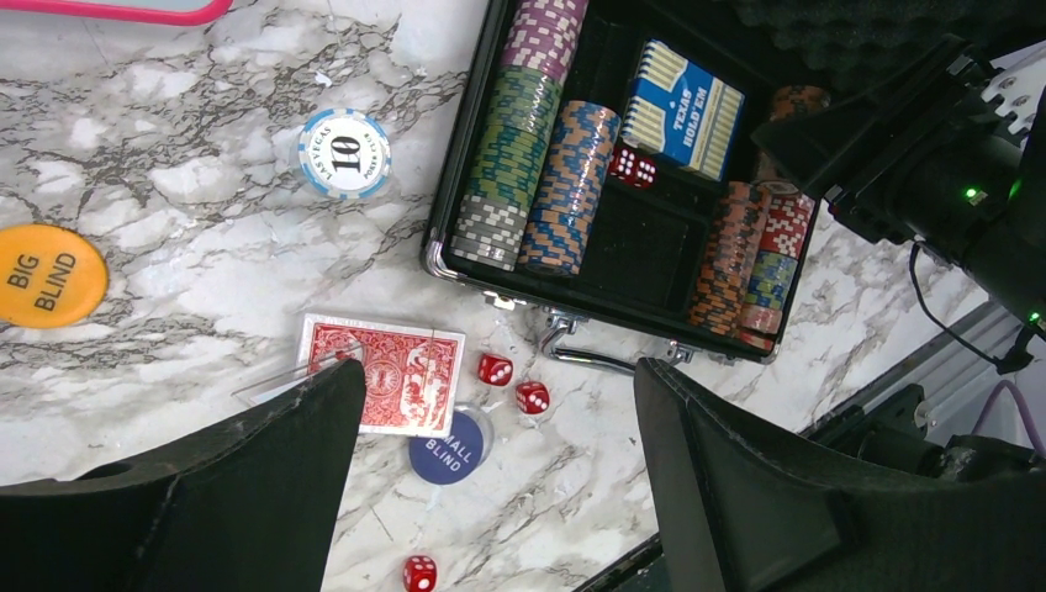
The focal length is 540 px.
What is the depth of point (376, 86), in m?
0.301
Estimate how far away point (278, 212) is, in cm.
28.9
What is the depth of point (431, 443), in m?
0.336
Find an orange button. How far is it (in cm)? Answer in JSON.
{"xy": [52, 265], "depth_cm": 24.7}
